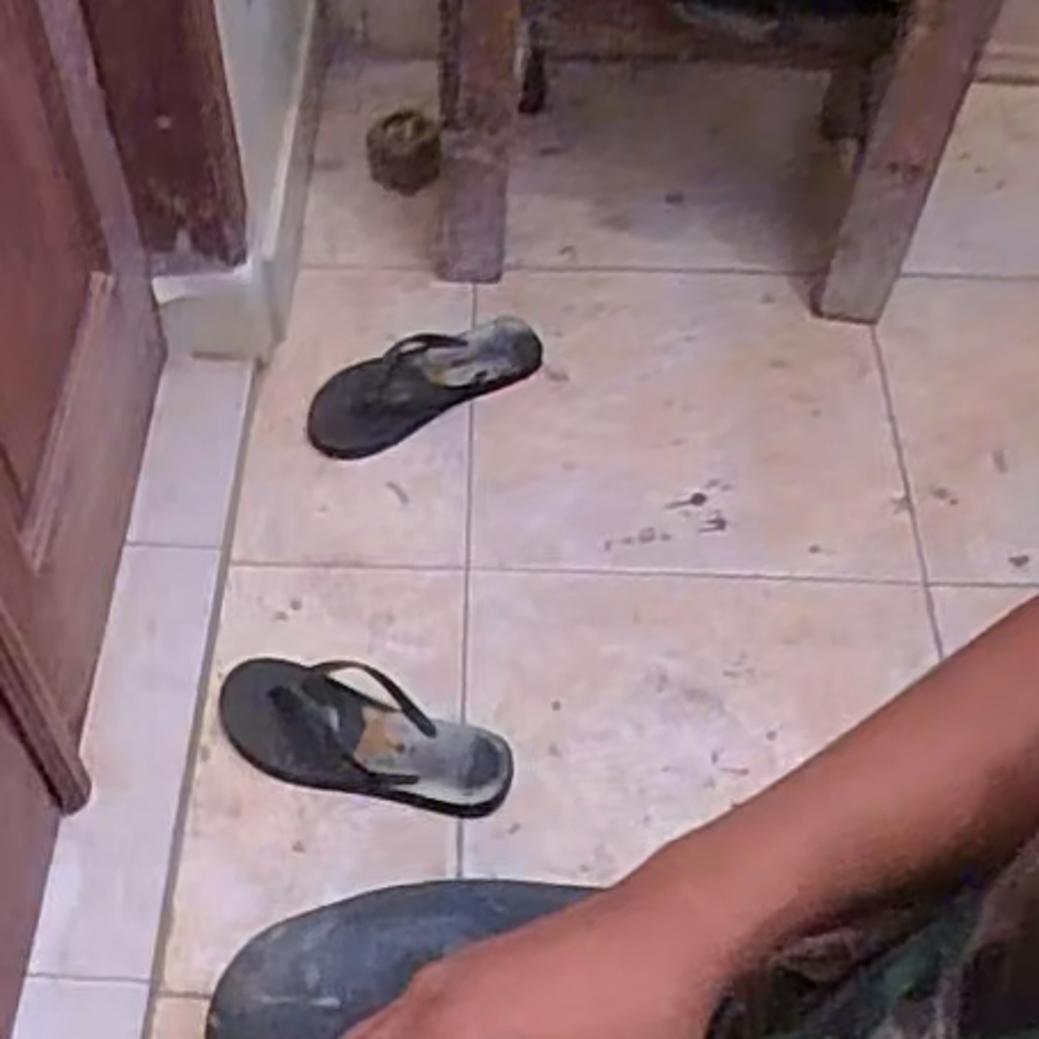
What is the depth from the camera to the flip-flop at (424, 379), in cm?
127.6
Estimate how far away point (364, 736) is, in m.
1.04
